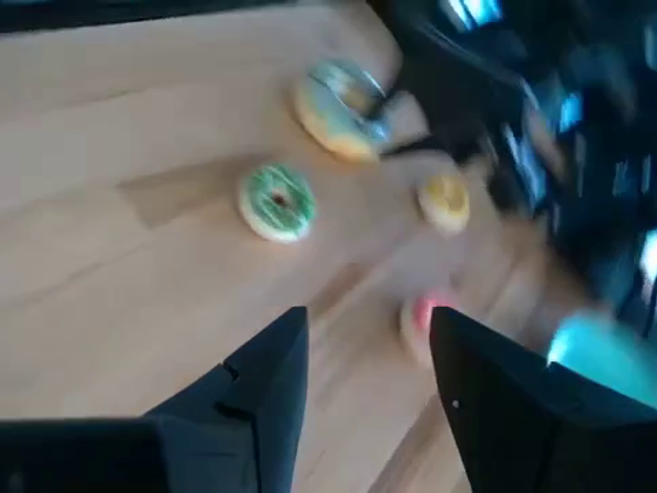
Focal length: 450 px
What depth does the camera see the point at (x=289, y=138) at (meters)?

The depth is 0.324 meters.

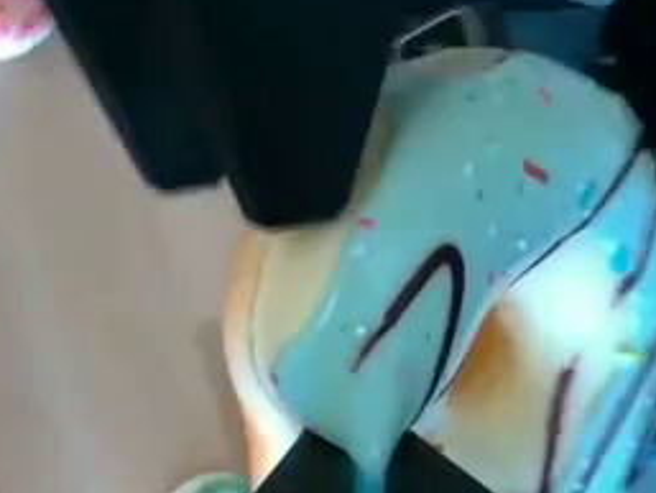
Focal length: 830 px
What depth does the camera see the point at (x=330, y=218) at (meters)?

The depth is 0.105 meters.

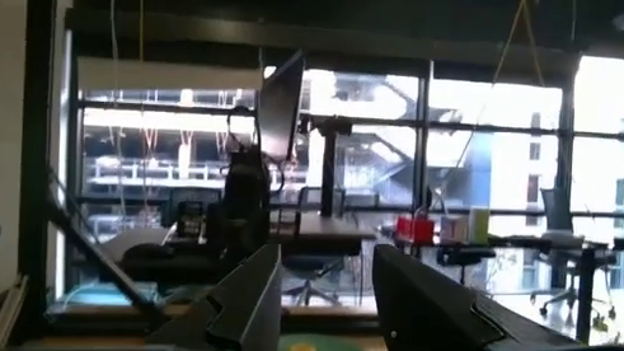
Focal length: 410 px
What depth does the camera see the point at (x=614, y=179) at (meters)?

The depth is 3.798 meters.

